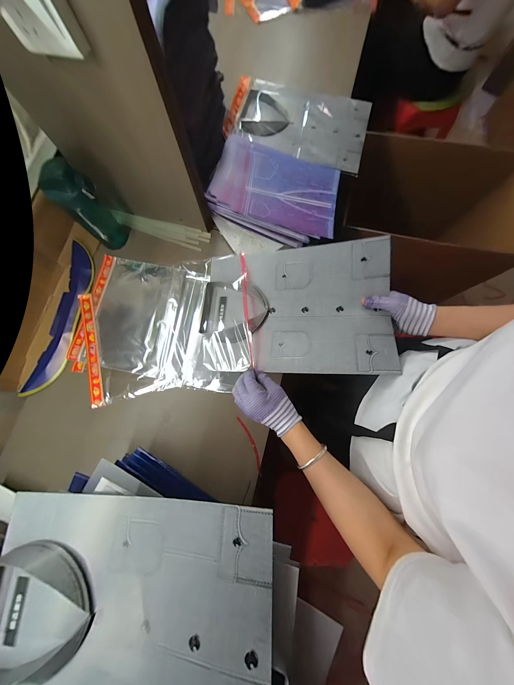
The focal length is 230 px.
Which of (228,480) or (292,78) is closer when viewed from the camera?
(228,480)

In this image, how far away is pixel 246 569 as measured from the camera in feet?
0.93

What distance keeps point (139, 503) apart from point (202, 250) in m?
0.58

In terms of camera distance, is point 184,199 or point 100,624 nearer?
point 100,624

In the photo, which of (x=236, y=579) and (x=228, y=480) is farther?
(x=228, y=480)

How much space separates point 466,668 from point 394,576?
0.313ft

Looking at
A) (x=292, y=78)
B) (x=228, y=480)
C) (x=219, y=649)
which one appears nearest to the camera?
(x=219, y=649)

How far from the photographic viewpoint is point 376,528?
298mm

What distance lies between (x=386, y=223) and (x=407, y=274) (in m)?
0.46

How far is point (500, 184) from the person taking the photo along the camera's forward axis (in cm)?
90.5

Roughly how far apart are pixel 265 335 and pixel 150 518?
0.35 metres

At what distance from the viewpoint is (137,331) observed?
1.977 ft

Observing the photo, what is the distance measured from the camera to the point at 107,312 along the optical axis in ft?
2.01

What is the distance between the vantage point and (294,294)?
1.629 ft

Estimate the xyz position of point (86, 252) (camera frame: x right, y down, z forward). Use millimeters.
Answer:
(-480, -252, 643)

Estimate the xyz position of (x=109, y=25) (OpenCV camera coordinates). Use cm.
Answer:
(-18.9, -40.6, 29.3)

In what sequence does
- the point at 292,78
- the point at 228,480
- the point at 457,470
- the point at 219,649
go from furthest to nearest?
the point at 292,78 > the point at 228,480 > the point at 219,649 > the point at 457,470

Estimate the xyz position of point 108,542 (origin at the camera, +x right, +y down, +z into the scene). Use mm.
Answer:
(-210, 284, 325)

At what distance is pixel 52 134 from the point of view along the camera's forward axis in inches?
18.49

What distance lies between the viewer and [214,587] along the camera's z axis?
0.927 feet

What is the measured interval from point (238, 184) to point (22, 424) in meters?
0.88

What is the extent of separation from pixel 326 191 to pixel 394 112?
965mm

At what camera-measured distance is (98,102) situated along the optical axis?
0.39m
